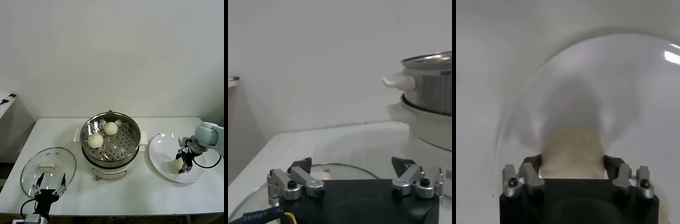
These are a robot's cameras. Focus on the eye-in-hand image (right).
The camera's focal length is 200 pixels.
Q: Can you tell how far pixel column 501, row 137 is from the camera? Round it.
A: It's 25 cm away.
Q: What's the distance to pixel column 511, row 134 from the camera position? Round it.
A: The camera is 24 cm from pixel column 511, row 134.
Q: Estimate depth: pixel column 657, row 181. Round it.
A: I'd estimate 25 cm.
Q: What depth would a depth sensor at the camera report for pixel column 658, row 153? Round it.
A: That's 26 cm.
Q: I'd like the distance from the camera to pixel column 654, row 47. Round it.
A: The camera is 25 cm from pixel column 654, row 47.
Q: Report the depth value at pixel column 665, row 11. Round it.
A: Depth: 27 cm.
